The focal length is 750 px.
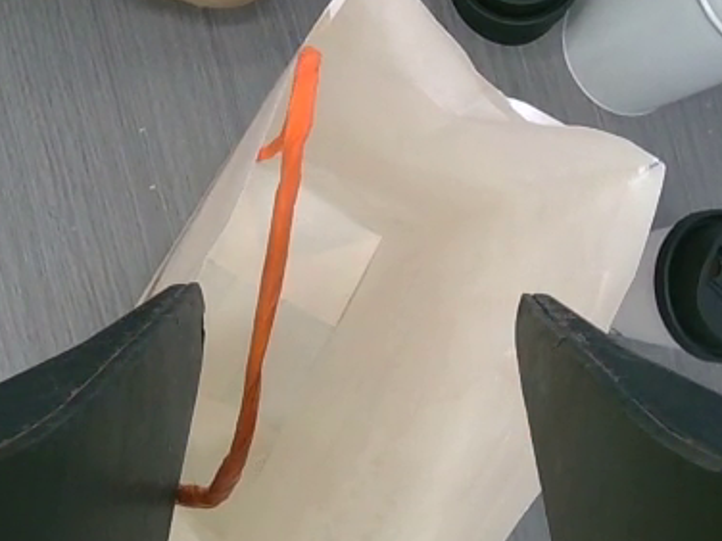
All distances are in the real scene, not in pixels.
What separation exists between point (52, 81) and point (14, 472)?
404 mm

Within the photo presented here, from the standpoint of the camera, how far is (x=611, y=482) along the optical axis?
94 millimetres

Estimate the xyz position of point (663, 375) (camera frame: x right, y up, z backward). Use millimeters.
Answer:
(40, -14, -100)

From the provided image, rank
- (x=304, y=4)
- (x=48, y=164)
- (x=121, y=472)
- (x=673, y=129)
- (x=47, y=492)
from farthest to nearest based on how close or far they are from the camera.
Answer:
1. (x=673, y=129)
2. (x=304, y=4)
3. (x=48, y=164)
4. (x=121, y=472)
5. (x=47, y=492)

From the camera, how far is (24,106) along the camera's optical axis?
1.389 feet

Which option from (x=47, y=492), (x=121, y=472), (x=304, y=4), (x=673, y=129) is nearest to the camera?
(x=47, y=492)

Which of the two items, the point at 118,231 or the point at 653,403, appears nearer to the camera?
the point at 653,403

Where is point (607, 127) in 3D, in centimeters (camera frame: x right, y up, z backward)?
(18.1, 10.5, -54.4)

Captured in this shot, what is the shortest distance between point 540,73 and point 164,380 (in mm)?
461

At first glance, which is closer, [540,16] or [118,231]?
[118,231]

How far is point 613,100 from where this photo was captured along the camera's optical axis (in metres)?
0.53

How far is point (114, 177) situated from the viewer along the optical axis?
1.434 ft

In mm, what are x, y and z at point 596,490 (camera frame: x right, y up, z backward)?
(31, -29, -101)

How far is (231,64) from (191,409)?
354 millimetres

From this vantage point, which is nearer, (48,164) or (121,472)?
(121,472)

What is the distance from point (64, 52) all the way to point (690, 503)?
0.44 meters

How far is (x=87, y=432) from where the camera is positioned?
93mm

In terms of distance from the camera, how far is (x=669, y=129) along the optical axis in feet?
1.84

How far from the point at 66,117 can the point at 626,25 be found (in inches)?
13.80

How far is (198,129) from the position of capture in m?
0.45

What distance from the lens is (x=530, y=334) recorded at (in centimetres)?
13.9

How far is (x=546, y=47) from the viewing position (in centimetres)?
53.0
